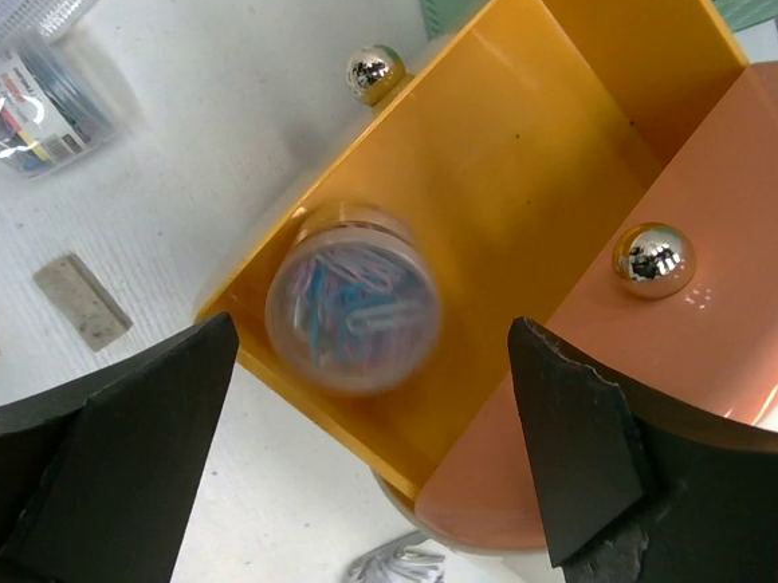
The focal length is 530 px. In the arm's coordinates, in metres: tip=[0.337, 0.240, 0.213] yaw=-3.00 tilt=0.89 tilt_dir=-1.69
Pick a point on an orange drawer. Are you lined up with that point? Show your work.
Orange drawer: pixel (715, 208)
Spot straight below the gripper: (341, 311)
Error right in the image: about 0.109 m
Error up in the image: about 0.036 m
Image right, in the arm's axes = (cos(yaw), sin(yaw)) = (cos(-3.00), sin(-3.00)) = (-0.990, -0.141)
Image up, in the arm's axes = (-sin(yaw), cos(yaw)) = (0.141, -0.990)
Move = error right * image right + error up * image up = 0.109 * (-0.990, -0.141) + 0.036 * (0.141, -0.990) = (-0.103, -0.051) m
Target = tip + move = (0.337, 0.240) + (-0.103, -0.051) = (0.234, 0.189) m
Distance to move = sqrt((-0.103)^2 + (-0.051)^2) = 0.115 m
Lined up (within 0.02 m)? 0.115 >= 0.02, so no
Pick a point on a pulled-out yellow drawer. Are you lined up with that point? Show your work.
Pulled-out yellow drawer: pixel (527, 115)
Spot straight below the gripper: (341, 311)
Error right in the image: about 0.103 m
Error up in the image: about 0.088 m
Image right, in the arm's axes = (cos(yaw), sin(yaw)) = (cos(-3.00), sin(-3.00)) = (-0.990, -0.141)
Image up, in the arm's axes = (-sin(yaw), cos(yaw)) = (0.141, -0.990)
Move = error right * image right + error up * image up = 0.103 * (-0.990, -0.141) + 0.088 * (0.141, -0.990) = (-0.090, -0.102) m
Target = tip + move = (0.337, 0.240) + (-0.090, -0.102) = (0.247, 0.138) m
Distance to move = sqrt((-0.090)^2 + (-0.102)^2) = 0.136 m
Lined up (within 0.02 m)? 0.136 >= 0.02, so no
